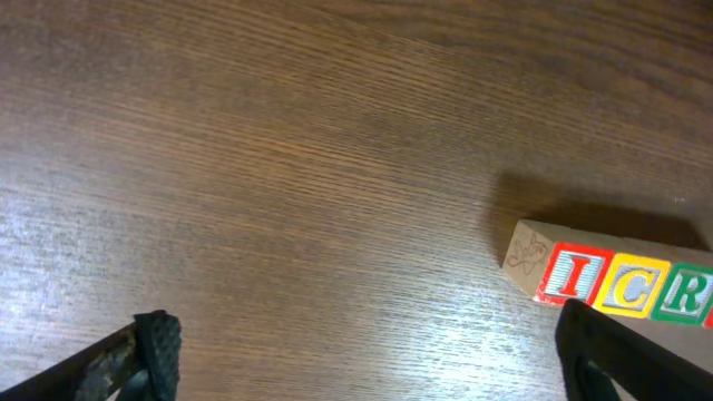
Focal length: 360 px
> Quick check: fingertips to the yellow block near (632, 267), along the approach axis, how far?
61 mm.
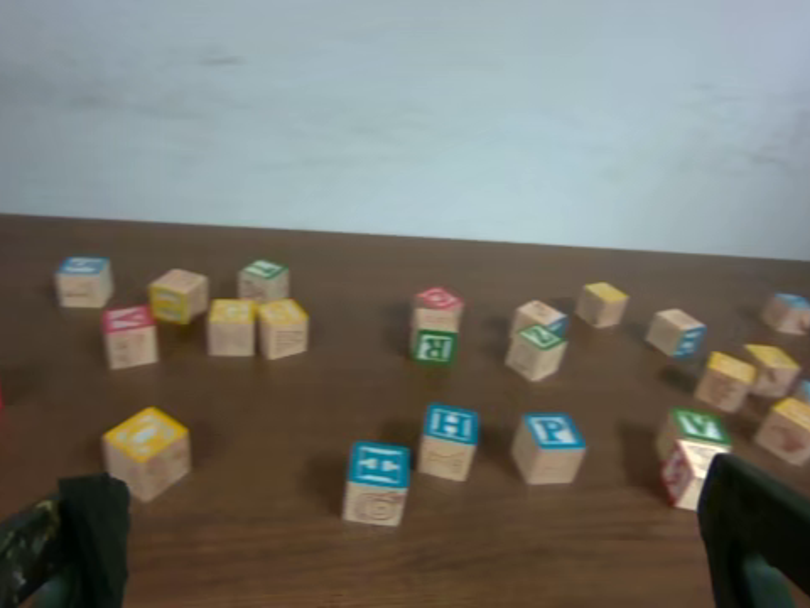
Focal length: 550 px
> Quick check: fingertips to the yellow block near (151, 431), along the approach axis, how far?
160 mm.
